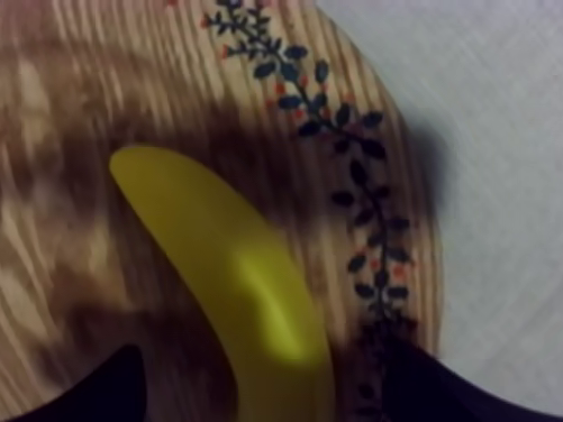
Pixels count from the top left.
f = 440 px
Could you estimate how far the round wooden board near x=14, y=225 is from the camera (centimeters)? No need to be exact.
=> 17 centimeters
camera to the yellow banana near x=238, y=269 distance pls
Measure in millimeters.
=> 142 millimeters
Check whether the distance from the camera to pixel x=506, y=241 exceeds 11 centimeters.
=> yes
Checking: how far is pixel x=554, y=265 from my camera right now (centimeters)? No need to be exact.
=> 17 centimeters
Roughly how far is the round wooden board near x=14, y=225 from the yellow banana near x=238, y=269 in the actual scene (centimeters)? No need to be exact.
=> 11 centimeters
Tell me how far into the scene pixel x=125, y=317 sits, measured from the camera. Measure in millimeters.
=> 173 millimeters
